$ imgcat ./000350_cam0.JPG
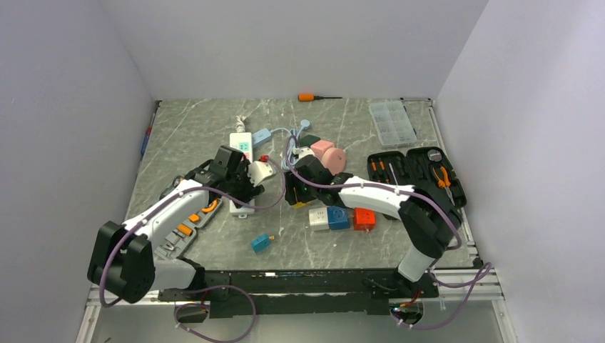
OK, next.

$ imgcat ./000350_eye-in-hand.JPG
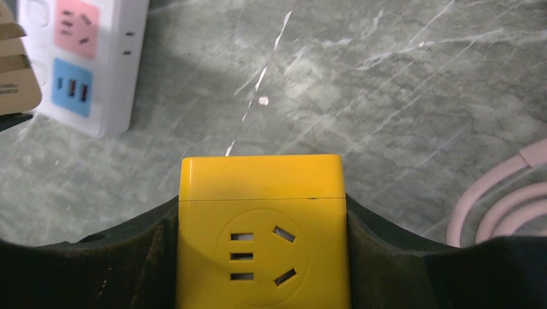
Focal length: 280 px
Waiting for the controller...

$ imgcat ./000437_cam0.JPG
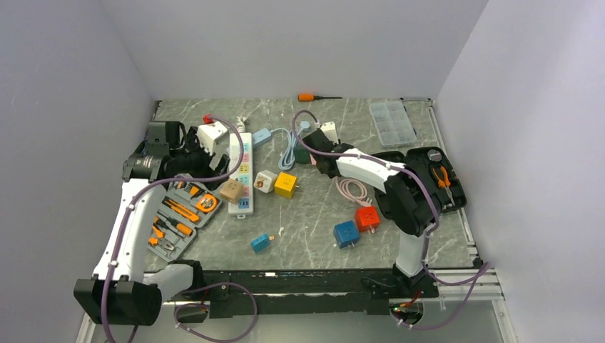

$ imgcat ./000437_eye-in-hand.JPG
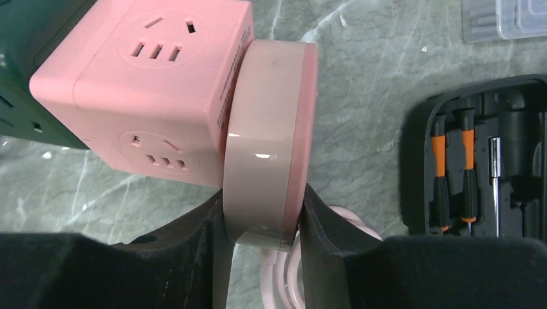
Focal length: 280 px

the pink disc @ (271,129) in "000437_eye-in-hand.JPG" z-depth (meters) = 0.096
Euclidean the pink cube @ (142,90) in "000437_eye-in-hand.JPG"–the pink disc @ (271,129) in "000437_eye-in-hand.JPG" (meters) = 0.042
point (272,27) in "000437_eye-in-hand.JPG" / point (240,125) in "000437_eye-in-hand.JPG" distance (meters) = 0.117
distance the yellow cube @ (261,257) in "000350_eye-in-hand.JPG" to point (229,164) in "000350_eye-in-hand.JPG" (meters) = 0.034
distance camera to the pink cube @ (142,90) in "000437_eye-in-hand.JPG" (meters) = 0.085
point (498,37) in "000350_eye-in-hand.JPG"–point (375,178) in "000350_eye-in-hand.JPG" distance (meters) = 0.107
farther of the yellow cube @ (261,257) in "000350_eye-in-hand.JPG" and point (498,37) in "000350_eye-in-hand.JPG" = point (498,37) in "000350_eye-in-hand.JPG"
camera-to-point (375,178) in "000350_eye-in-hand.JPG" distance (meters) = 0.187
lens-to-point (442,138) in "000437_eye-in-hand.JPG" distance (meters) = 0.210
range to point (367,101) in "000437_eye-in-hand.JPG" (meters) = 0.216
